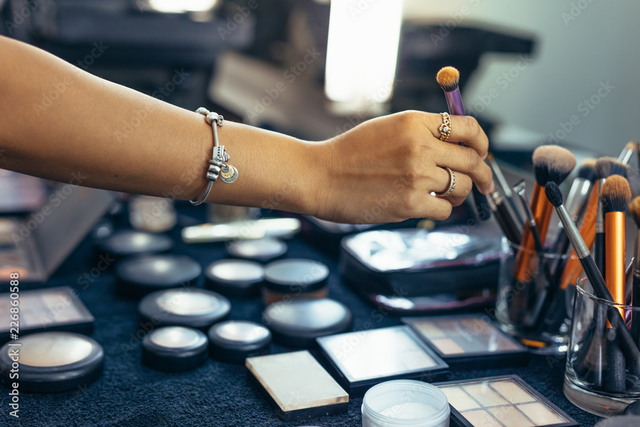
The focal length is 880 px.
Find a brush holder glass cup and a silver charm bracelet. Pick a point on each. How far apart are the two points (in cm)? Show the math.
Brush holder glass cup: at (534, 298), depth ≈ 69.4 cm
Silver charm bracelet: at (216, 157), depth ≈ 62.8 cm
Difference across the image ≈ 26.5 cm
Depth difference = 69.4 − 62.8 = 6.6 cm
Straight-line distance = √(difference across the image² + depth difference²) = √(26.5² + 6.6²) = 27.3 cm
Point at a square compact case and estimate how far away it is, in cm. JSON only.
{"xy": [379, 358], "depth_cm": 66.3}
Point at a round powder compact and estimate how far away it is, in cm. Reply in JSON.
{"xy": [184, 308], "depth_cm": 73.2}
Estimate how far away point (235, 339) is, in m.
0.68
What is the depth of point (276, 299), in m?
0.77
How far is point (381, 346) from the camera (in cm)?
68.2
